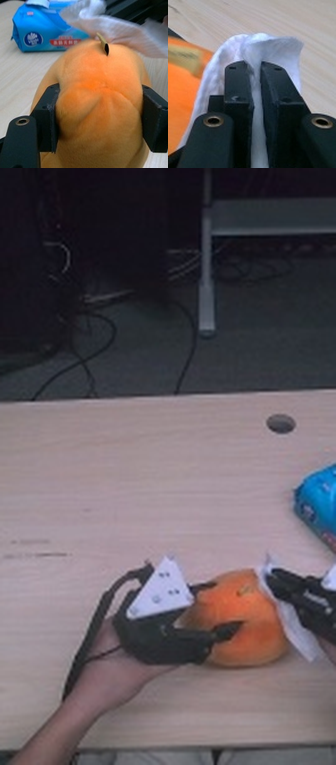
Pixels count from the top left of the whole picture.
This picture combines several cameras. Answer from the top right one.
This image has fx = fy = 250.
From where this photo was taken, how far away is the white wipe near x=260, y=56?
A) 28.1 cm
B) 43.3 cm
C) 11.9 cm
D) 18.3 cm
C) 11.9 cm
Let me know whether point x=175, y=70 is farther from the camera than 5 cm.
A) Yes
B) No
A) Yes
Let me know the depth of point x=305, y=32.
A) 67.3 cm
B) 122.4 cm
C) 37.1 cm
C) 37.1 cm
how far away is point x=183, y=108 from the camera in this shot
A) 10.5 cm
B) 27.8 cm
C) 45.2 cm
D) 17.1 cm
A) 10.5 cm
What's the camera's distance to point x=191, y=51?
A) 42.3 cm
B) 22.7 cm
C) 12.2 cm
C) 12.2 cm
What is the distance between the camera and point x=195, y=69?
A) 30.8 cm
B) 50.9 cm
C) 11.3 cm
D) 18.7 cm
C) 11.3 cm
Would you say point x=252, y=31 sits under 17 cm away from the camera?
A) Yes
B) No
B) No
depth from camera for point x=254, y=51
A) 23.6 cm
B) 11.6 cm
B) 11.6 cm
